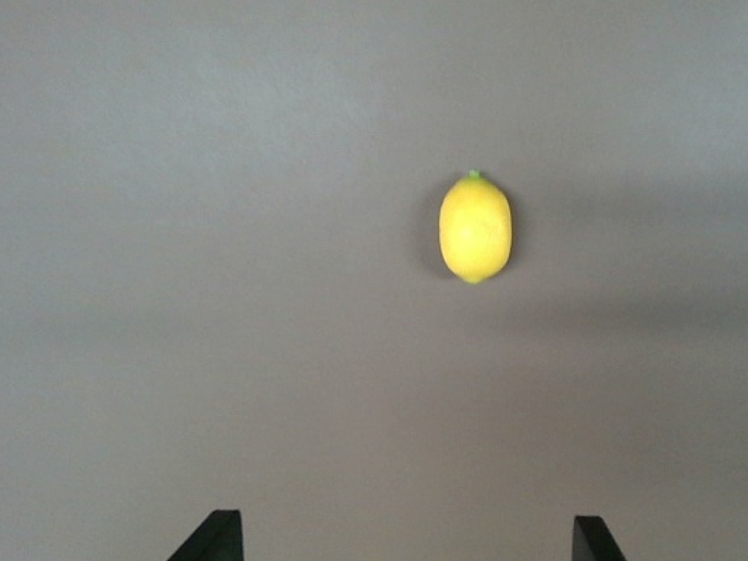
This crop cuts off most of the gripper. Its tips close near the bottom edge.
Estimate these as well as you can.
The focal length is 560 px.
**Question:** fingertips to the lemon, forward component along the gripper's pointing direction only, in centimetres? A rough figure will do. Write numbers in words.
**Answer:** thirty centimetres

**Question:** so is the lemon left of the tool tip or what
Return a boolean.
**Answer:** false

